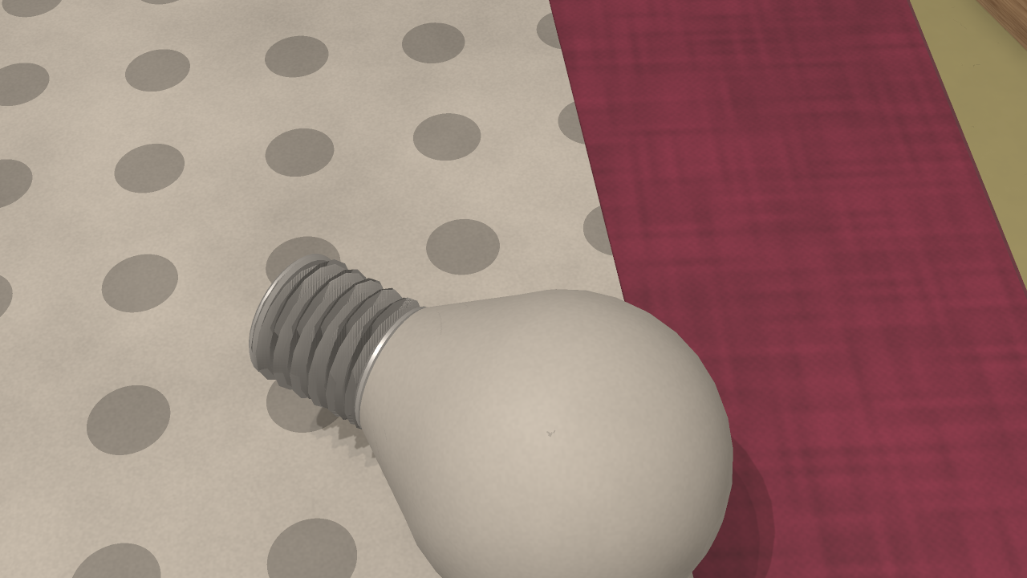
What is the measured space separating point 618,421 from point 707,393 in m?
0.021

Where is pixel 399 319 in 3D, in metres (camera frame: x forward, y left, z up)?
(0.203, 0.020, -0.005)

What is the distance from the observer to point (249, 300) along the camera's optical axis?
258mm

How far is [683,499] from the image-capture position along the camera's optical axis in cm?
17.7

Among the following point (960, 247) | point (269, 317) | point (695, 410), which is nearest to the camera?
point (695, 410)

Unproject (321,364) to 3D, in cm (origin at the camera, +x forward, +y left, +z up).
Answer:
(20.4, 3.4, -1.3)

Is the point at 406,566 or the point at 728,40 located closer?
the point at 406,566

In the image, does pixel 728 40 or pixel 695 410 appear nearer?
pixel 695 410

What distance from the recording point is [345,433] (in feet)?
0.774

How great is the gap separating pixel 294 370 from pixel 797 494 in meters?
0.100

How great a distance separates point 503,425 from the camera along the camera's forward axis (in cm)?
17.3

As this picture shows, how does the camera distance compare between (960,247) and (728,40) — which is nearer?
(960,247)

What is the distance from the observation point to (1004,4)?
170.4 cm

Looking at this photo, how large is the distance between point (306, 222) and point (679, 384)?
0.121 meters

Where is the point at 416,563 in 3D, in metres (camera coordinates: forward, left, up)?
(0.218, 0.018, -0.051)

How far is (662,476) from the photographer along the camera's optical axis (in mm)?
174

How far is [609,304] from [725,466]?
0.032 meters

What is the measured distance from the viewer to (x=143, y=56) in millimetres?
310

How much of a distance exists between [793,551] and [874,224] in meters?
0.089

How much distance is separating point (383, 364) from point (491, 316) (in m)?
0.021

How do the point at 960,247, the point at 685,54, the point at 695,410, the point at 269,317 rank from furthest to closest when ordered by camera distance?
the point at 685,54 > the point at 960,247 > the point at 269,317 > the point at 695,410

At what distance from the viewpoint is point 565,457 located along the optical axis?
0.560ft

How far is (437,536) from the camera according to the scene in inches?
7.15
